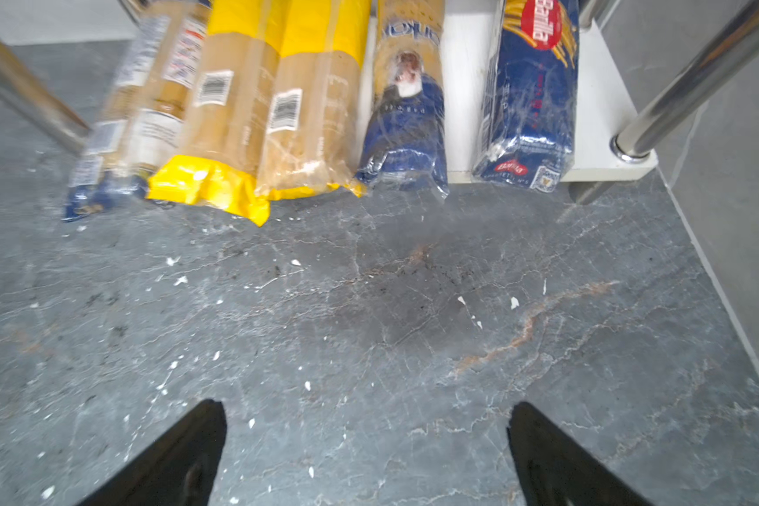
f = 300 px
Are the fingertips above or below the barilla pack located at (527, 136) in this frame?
The fingertips appear below the barilla pack located at (527, 136) in the frame.

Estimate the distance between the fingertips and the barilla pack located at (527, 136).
19.8 cm away.

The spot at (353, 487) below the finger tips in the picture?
Yes.

